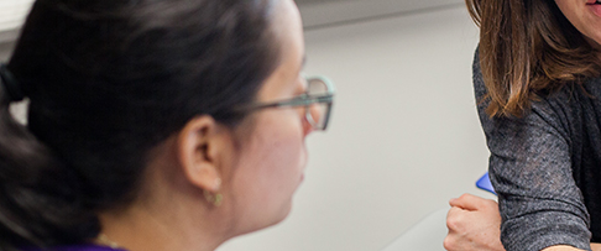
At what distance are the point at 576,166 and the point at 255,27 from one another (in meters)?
0.81

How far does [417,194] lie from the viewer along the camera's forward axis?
235 cm

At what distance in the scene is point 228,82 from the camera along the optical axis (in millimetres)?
745

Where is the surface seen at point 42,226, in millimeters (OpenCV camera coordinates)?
(-203, 80, 743)

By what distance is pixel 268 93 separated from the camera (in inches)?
30.7

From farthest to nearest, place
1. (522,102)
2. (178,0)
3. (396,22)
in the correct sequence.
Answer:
(396,22), (522,102), (178,0)

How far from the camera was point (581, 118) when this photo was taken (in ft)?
4.58

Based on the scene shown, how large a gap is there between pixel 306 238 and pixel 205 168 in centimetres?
152

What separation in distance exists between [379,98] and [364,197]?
255 millimetres

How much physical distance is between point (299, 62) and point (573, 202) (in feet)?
2.02

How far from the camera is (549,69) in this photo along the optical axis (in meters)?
1.38

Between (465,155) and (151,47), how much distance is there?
1.73 metres

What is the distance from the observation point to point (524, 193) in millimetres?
1283

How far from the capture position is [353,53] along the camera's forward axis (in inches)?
84.6

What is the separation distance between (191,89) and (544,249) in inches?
25.8

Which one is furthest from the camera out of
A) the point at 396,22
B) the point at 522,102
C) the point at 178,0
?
the point at 396,22

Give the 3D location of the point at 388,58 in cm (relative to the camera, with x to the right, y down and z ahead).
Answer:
(21, -16, 219)

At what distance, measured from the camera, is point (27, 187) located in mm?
737

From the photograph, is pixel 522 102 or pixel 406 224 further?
pixel 406 224

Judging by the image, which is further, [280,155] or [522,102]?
[522,102]

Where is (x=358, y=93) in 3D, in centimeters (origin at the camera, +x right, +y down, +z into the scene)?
(14, -8, 220)

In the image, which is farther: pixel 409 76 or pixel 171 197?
pixel 409 76

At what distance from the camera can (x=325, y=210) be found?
2277mm
